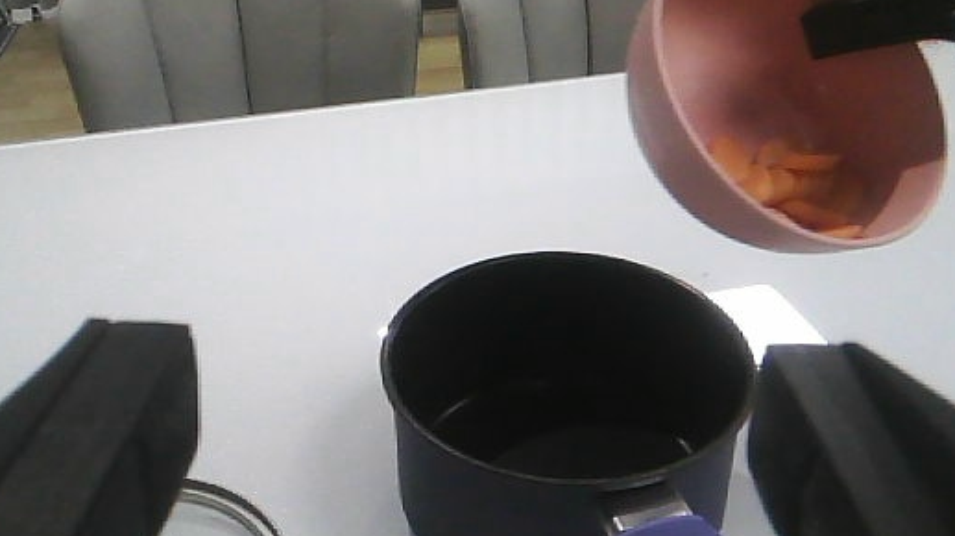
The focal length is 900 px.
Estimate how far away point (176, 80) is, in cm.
132.3
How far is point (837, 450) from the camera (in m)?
0.090
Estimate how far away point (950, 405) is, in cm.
8.9
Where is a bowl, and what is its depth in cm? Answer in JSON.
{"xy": [726, 82], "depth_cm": 38.7}
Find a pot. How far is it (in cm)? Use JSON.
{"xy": [571, 389], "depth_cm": 51.2}
